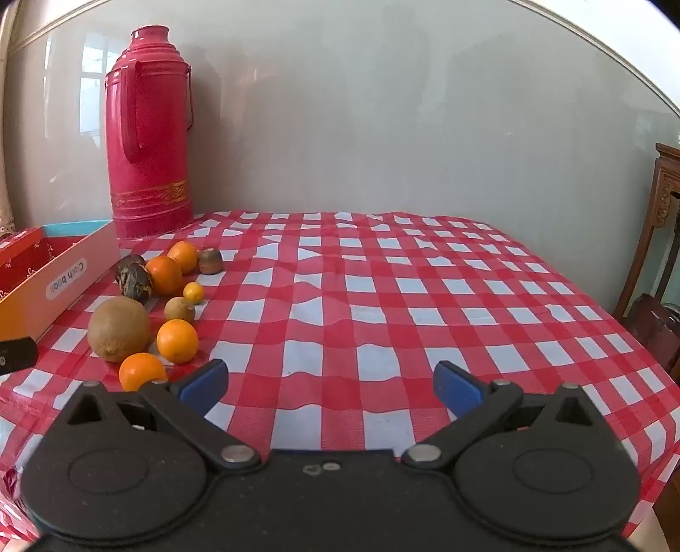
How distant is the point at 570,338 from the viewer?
24.1cm

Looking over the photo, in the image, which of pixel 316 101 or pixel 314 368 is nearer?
pixel 314 368

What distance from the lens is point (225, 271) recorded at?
0.339 metres

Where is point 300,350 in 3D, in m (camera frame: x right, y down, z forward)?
(-0.023, 0.045, 0.229)

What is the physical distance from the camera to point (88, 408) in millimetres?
64

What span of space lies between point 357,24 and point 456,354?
1.833 feet

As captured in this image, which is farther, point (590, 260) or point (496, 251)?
point (590, 260)

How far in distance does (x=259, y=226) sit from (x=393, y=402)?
0.368 m

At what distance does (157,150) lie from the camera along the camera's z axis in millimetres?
388

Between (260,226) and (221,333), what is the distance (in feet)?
0.867

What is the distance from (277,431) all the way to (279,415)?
1.3 cm

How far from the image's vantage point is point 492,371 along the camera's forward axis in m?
0.211

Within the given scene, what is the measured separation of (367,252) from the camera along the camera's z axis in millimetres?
402

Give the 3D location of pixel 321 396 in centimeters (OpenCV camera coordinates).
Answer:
(-0.7, 6.7, 18.9)

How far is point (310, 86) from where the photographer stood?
47.5 centimetres

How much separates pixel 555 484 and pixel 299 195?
575 millimetres

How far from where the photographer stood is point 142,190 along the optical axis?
0.401 m

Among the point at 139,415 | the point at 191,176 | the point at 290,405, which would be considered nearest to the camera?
the point at 139,415

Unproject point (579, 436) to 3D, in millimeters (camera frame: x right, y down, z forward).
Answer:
(57, 34, 50)

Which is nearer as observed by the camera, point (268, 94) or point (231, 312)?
point (231, 312)

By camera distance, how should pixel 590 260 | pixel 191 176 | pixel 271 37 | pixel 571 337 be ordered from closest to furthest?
1. pixel 571 337
2. pixel 271 37
3. pixel 191 176
4. pixel 590 260

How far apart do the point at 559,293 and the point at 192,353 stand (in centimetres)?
40.5

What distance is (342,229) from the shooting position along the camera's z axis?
47.7cm
